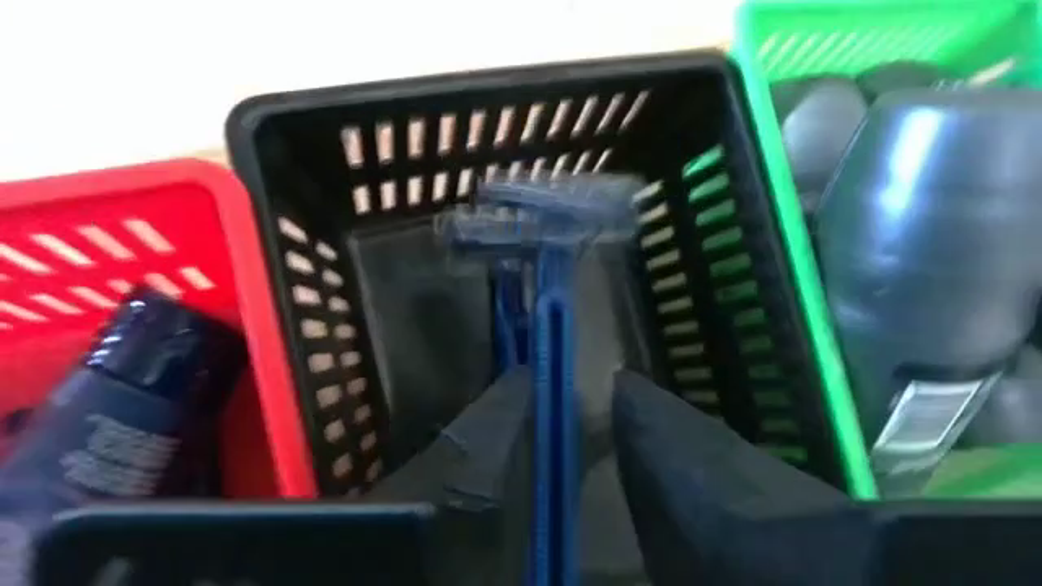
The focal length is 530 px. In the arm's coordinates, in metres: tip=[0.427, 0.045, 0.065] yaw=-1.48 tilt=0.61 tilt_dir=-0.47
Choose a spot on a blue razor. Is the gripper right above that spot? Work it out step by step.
Blue razor: at (541, 341)
Spot straight below the gripper: (500, 388)
Error right in the picture ≈ -0.008 m, after correcting for the viewing angle (in raw pixels, the point is right of the landing spot)
Error up in the picture ≈ 0.010 m
Picture right, in the arm's axes = (cos(yaw), sin(yaw)) = (cos(-1.48), sin(-1.48)) = (0.091, -0.996)
Picture up, in the arm's axes = (-sin(yaw), cos(yaw)) = (0.996, 0.091)
Move = error right · picture right + error up · picture up = -0.008 · (0.091, -0.996) + 0.010 · (0.996, 0.091) = (0.009, 0.009) m
Target = tip + move = (0.427, 0.045) + (0.009, 0.009) = (0.436, 0.054) m
Length of the move = √(0.009² + 0.009²) = 0.013 m
Lined up (within 0.02 m)? 0.013 < 0.02, so yes
